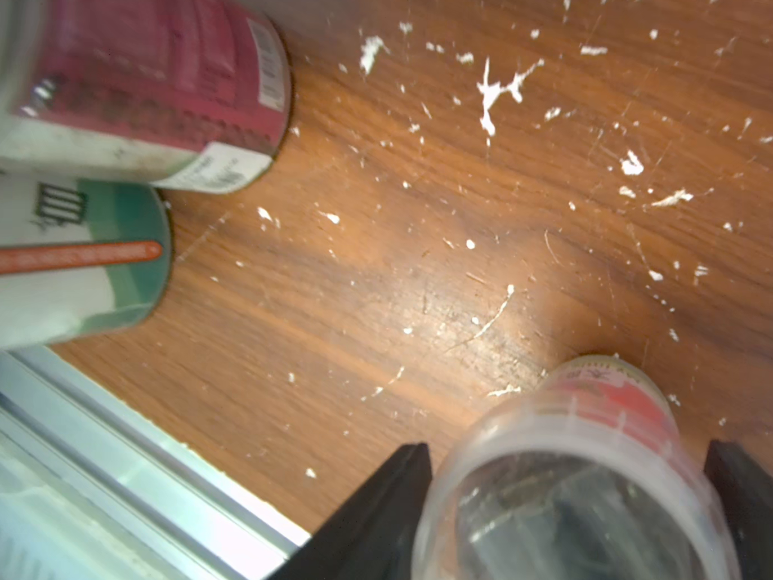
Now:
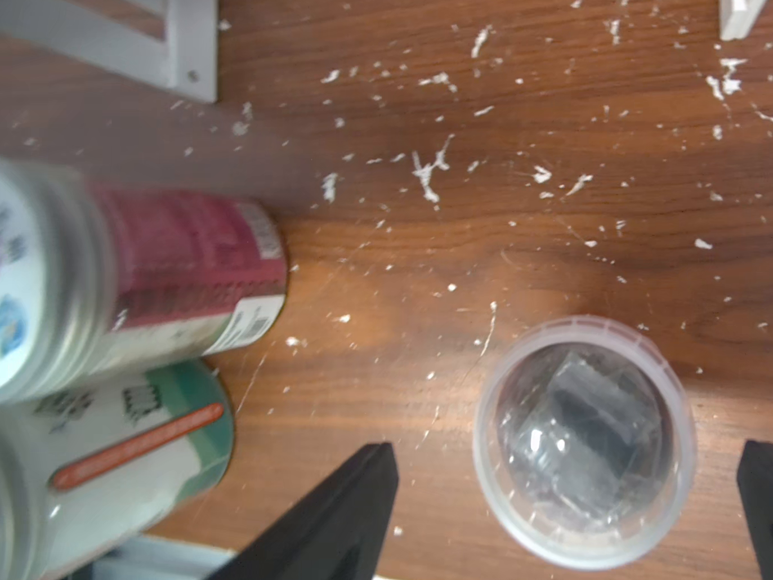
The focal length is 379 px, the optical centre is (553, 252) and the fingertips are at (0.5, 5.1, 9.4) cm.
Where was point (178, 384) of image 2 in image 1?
[114, 203]
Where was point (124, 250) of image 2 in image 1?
[63, 14]
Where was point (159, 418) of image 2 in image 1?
[75, 236]
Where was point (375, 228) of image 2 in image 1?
[407, 130]
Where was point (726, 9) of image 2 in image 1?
out of view
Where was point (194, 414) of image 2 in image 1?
[123, 245]
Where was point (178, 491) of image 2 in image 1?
[81, 322]
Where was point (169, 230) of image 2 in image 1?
[143, 15]
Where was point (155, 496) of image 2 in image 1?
[49, 318]
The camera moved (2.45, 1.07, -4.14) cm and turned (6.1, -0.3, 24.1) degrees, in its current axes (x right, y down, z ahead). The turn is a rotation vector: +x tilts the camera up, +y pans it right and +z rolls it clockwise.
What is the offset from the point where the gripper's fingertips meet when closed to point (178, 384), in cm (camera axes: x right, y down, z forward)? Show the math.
In image 1: (114, 203)
Lens distortion: small, but non-square pixels can throw off triangulation
Depth ~ 20.8 cm
Right of the camera ~ -20.7 cm
Down from the camera ~ 6.8 cm
From the fingertips = (right, down, depth) - fingertips = (-20.7, 6.8, 20.8) - (0.5, 5.1, 9.4) = (-21.2, 1.7, 11.4) cm
Between the fingers? no
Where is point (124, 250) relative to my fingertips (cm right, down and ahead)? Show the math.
In image 1: (63, 14)
Lens distortion: small
Corrected for the turn = (63, 14) rotated by (-6.1, 0.3, -24.1) degrees = (39, 274)
Shift in x = 39 - 124 = -85 px
Pixels from centre = 39 - 553 = -514 px
Depth = (focal length * move right - pixels from centre * move ahead) / shift = (379 * 2.45 - (-514) * (-4.14)) / (-85) = (928.55 - 2127.96) / (-85) = -1199.41 / (-85) = 14.1 cm
Right of the camera ~ -16.1 cm
Down from the camera ~ 0.0 cm
From the fingertips = (right, down, depth) - fingertips = (-16.1, 0.0, 14.1) - (0.5, 5.1, 9.4) = (-16.6, -5.1, 4.7) cm
Between the fingers? no
